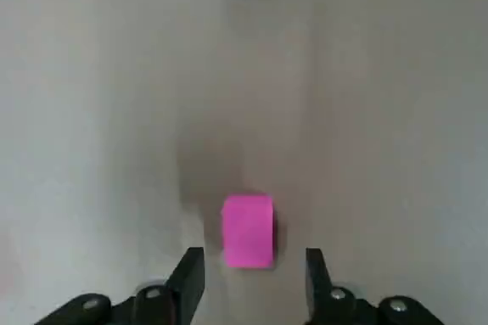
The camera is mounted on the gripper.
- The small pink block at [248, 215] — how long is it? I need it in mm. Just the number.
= 35
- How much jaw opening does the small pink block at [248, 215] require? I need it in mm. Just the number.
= 24
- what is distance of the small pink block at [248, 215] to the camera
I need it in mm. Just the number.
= 155
